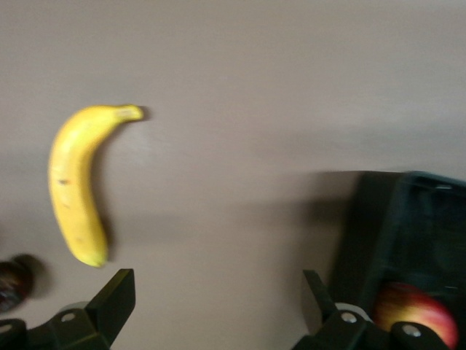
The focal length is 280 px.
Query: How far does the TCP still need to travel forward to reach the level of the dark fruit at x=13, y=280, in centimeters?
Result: 14.2
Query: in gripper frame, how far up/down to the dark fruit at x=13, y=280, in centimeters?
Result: down: 6.4
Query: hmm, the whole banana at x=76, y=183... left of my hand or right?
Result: left
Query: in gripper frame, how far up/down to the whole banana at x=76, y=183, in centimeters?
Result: up: 4.4
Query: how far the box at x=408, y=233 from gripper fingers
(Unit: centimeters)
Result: 28.0
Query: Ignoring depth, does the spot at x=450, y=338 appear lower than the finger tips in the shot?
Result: yes
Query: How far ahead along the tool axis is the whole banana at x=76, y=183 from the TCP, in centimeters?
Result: 14.2
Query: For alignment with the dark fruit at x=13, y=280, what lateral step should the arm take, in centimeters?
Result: left: 23.7
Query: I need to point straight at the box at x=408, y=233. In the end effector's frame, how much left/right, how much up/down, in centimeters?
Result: right: 21.9 and down: 2.0
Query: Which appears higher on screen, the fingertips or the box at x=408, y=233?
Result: the box at x=408, y=233
